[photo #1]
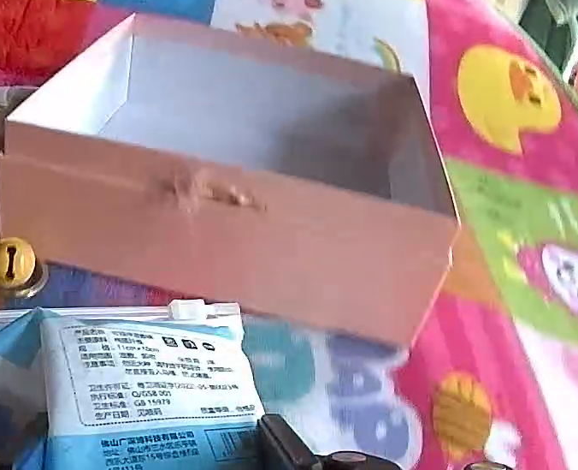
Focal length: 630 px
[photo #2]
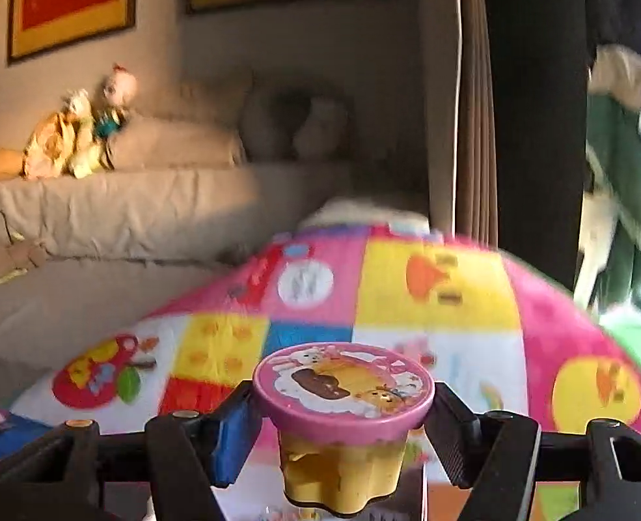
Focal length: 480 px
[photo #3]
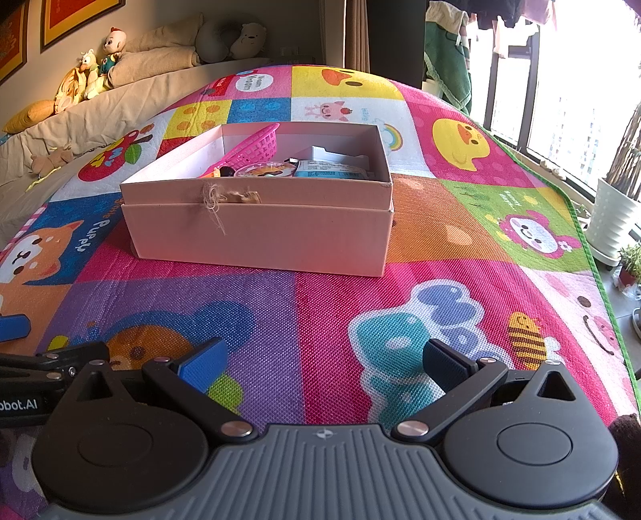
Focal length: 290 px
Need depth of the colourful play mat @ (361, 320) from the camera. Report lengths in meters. 0.173 meters
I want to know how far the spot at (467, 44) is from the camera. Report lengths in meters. 1.031 meters
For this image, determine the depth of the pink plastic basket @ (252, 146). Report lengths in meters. 0.286 meters
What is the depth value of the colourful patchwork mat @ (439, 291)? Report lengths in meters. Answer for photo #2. 0.594 meters
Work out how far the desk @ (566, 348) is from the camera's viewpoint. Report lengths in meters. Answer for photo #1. 0.353 meters
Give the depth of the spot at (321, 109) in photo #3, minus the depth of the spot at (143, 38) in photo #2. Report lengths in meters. -1.057 meters
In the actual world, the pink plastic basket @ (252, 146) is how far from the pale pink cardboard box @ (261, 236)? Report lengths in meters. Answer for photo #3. 0.147 meters
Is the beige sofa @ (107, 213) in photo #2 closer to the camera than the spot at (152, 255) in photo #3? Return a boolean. false
